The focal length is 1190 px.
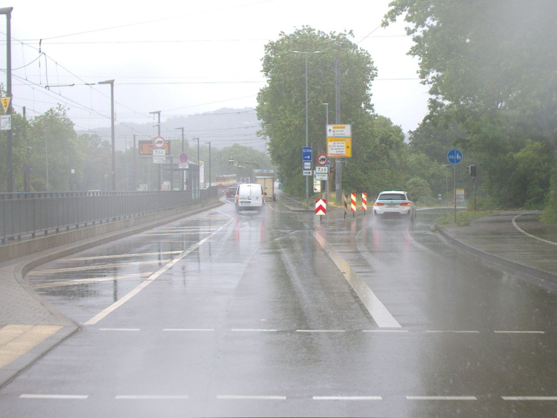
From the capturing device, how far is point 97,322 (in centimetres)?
1305

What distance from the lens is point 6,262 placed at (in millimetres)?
21214

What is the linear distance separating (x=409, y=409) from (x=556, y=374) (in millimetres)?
2111

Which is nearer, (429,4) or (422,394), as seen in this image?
(422,394)

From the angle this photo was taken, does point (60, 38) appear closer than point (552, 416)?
No

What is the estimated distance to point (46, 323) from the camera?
12.7 metres

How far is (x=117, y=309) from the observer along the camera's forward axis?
1480cm

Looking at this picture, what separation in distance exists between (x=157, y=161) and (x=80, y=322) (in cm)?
4325

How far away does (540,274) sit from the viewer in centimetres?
2067

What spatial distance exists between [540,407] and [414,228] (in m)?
44.5

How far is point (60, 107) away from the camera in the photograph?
10710 mm

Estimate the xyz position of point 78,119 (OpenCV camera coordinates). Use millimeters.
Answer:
(-1813, -802, 10799)

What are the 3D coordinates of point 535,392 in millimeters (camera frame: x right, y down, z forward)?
(1960, 1389, 9078)

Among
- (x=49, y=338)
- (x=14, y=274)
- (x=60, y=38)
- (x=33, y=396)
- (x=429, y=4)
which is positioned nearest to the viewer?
(x=33, y=396)

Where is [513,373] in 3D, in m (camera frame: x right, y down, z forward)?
(1.93, 1.35, 9.80)

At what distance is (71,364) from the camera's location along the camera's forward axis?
400 inches

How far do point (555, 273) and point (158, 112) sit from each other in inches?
1487

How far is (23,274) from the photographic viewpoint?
18925 mm

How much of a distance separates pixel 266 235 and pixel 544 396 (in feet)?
202

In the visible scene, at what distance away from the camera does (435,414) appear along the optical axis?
8.17 meters

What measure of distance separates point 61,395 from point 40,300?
6.11m

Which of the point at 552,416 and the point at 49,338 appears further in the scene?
the point at 49,338

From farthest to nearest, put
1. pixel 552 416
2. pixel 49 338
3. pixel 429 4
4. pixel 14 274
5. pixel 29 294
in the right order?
pixel 429 4 > pixel 14 274 > pixel 29 294 > pixel 49 338 > pixel 552 416
